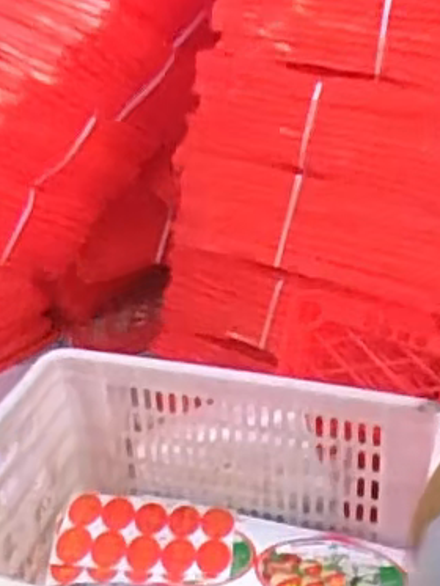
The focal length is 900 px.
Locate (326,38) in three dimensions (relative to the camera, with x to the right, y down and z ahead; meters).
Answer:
(0.134, -0.321, 1.130)

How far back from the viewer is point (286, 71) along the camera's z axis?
115.0cm

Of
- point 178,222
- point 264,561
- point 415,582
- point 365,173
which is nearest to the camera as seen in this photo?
point 415,582

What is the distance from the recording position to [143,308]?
162.6 cm

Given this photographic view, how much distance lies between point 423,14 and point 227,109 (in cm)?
28.5

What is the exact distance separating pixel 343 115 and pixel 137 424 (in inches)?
17.96

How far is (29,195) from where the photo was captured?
51.71 inches

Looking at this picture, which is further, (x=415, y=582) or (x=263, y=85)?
(x=263, y=85)

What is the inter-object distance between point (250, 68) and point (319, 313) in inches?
13.11

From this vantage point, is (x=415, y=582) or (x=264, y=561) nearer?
(x=415, y=582)

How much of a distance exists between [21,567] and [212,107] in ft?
2.045

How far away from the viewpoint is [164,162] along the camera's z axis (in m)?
1.361

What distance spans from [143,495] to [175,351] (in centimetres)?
26.9

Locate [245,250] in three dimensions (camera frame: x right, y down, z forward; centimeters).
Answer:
(3.5, -5.8, 122.1)

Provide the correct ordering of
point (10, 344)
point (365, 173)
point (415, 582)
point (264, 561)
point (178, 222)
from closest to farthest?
point (415, 582), point (264, 561), point (365, 173), point (178, 222), point (10, 344)

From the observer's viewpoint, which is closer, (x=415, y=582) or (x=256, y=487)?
(x=415, y=582)

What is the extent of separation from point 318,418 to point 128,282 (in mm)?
677

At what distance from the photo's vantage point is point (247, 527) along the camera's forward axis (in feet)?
3.482

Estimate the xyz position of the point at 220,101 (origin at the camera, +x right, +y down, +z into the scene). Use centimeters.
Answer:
(0.1, -25.3, 118.7)

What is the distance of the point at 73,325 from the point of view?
161.2cm

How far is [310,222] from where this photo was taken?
3.775ft

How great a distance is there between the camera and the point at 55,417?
1.092m

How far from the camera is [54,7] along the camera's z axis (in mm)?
1286
